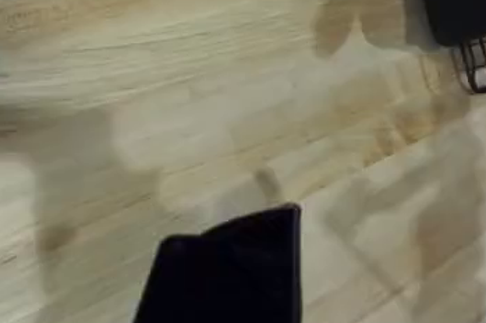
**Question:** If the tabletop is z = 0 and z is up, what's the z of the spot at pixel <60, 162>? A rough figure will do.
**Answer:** 0 cm.

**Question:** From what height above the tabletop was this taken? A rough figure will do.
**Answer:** 41 cm.

